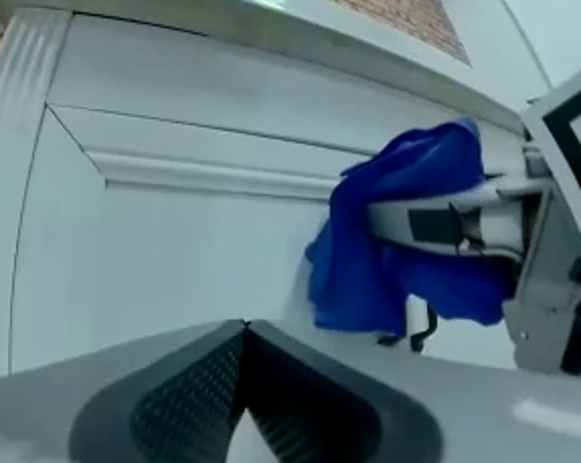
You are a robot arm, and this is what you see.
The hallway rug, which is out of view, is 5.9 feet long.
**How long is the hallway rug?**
5.9 feet

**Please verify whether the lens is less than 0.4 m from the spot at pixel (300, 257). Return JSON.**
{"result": true}

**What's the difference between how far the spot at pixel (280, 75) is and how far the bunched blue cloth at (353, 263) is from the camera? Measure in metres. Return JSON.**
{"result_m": 0.041}

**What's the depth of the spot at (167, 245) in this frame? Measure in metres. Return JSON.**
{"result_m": 0.192}

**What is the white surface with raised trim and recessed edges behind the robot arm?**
It is a white panel with molding, like part of a door or cabinet.

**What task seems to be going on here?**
A robot arm seems to be wiping a white panelled surface with a cloth.

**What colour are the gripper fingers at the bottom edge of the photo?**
Black or dark grey

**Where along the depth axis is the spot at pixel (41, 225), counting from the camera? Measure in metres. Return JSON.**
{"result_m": 0.149}

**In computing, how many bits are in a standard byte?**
Eight bits

